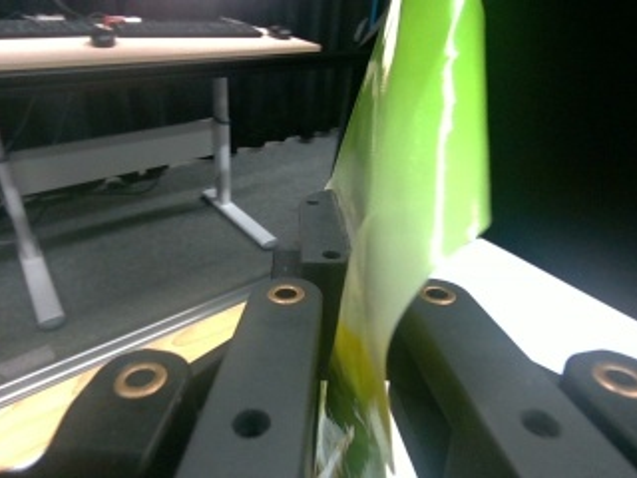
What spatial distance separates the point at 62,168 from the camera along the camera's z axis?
1.442 meters

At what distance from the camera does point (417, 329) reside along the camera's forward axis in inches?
2.75

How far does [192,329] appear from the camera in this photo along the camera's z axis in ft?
1.380

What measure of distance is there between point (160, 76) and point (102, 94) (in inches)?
39.70

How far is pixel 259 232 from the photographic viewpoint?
1.715m

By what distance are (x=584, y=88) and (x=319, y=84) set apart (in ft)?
5.815

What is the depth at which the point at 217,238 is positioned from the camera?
171.1 cm

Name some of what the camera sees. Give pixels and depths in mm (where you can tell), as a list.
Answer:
- green packet (409, 180)
- desk (84, 48): 993 mm
- white tabletop (586, 307): 480 mm

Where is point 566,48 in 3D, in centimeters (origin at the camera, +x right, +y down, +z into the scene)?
(47.7, -36.6, 83.8)

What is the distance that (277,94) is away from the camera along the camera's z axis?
2.299 meters

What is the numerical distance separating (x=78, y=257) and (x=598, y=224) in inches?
61.23

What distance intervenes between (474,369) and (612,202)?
3.077ft

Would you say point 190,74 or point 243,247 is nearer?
point 190,74

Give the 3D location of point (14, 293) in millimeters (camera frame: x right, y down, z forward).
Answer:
(-959, 173, 1331)

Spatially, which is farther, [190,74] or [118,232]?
[118,232]

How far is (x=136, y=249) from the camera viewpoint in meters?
1.598

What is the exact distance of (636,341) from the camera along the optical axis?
0.440 m
